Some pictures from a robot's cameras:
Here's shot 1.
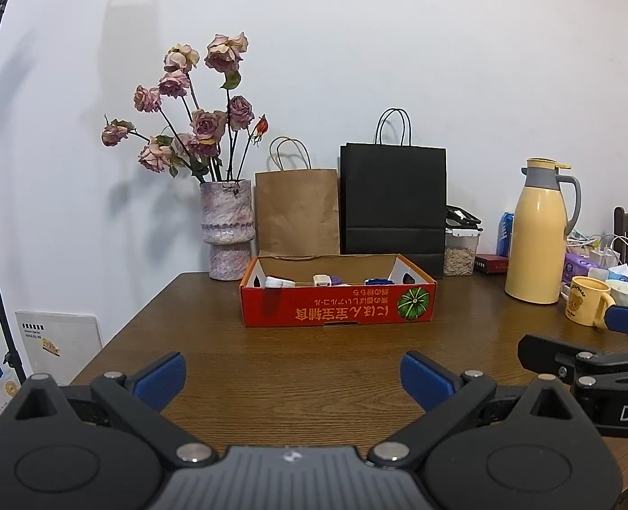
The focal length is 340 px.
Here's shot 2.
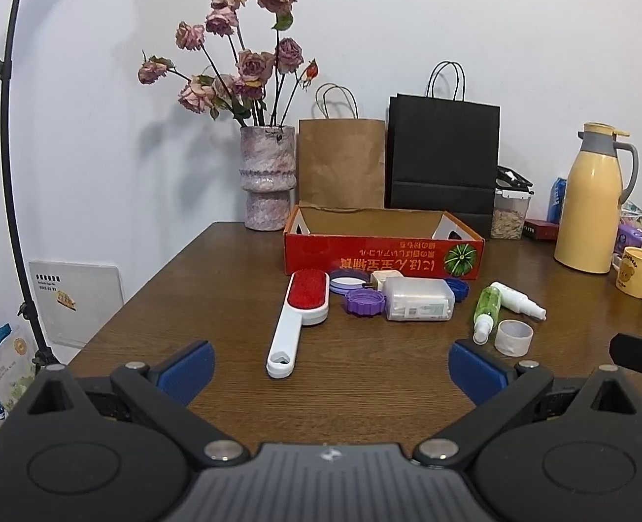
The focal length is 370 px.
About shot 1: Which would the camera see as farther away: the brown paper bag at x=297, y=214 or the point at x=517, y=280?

the brown paper bag at x=297, y=214

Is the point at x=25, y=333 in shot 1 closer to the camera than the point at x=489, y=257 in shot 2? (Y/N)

N

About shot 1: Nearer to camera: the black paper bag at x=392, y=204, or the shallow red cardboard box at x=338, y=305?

the shallow red cardboard box

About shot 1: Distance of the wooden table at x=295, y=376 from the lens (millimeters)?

406 mm

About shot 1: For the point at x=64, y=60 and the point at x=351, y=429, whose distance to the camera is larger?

the point at x=64, y=60

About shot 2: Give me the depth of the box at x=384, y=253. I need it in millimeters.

577 mm

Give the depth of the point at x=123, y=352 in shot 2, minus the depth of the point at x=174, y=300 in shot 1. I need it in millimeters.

-295 mm

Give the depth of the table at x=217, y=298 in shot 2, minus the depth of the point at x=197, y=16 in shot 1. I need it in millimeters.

-231 mm

